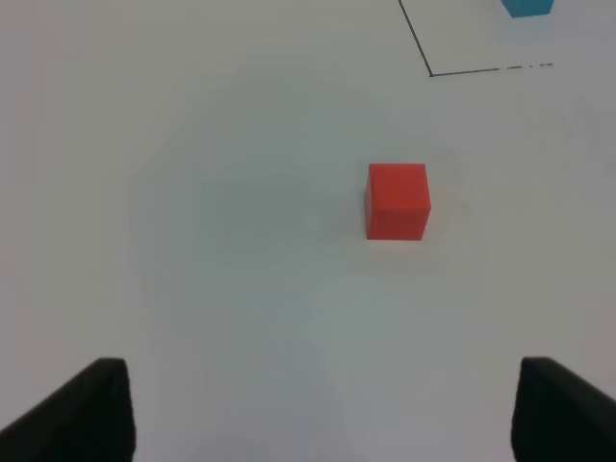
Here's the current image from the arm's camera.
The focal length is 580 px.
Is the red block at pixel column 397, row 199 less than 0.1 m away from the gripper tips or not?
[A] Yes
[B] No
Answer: [B] No
